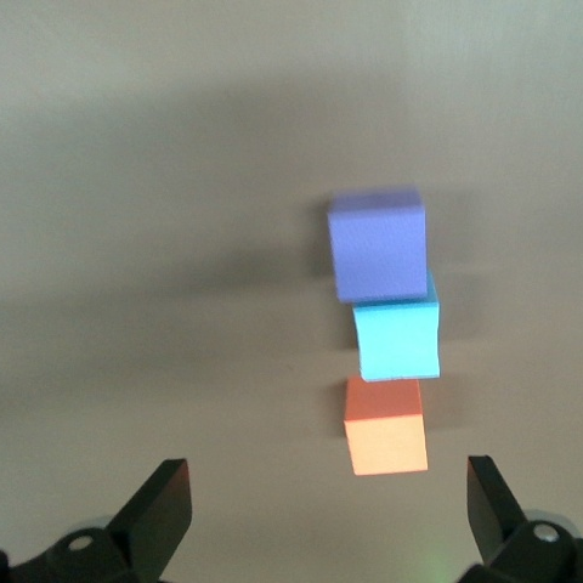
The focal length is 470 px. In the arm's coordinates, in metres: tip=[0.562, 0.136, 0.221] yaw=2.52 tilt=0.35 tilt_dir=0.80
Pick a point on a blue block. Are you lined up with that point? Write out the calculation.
Blue block: at (377, 225)
Going straight down, the gripper lands at: (353, 273)
Offset right in the image ≈ 0.016 m
Offset up in the image ≈ 0.033 m
Image right, in the arm's axes = (cos(yaw), sin(yaw)) = (cos(2.52), sin(2.52)) = (-0.813, 0.582)
Image up, in the arm's axes = (-sin(yaw), cos(yaw)) = (-0.582, -0.813)
Move = offset right × image right + offset up × image up = 0.016 × (-0.813, 0.582) + 0.033 × (-0.582, -0.813) = (-0.032, -0.018) m
Target = tip + move = (0.562, 0.136) + (-0.032, -0.018) = (0.530, 0.118) m
Distance to move = √((-0.032)² + (-0.018)²) = 0.037 m
Lined up (within 0.02 m)? 0.037 ≥ 0.02, so no
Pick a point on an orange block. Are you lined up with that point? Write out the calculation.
Orange block: at (383, 419)
Going straight down, the gripper lands at: (353, 273)
Offset right in the image ≈ 0.021 m
Offset up in the image ≈ -0.129 m
Image right, in the arm's axes = (cos(yaw), sin(yaw)) = (cos(2.52), sin(2.52)) = (-0.813, 0.582)
Image up, in the arm's axes = (-sin(yaw), cos(yaw)) = (-0.582, -0.813)
Move = offset right × image right + offset up × image up = 0.021 × (-0.813, 0.582) + (-0.129) × (-0.582, -0.813) = (0.058, 0.117) m
Target = tip + move = (0.562, 0.136) + (0.058, 0.117) = (0.620, 0.253) m
Distance to move = √(0.058² + 0.117²) = 0.131 m
Lined up (within 0.02 m)? 0.131 ≥ 0.02, so no
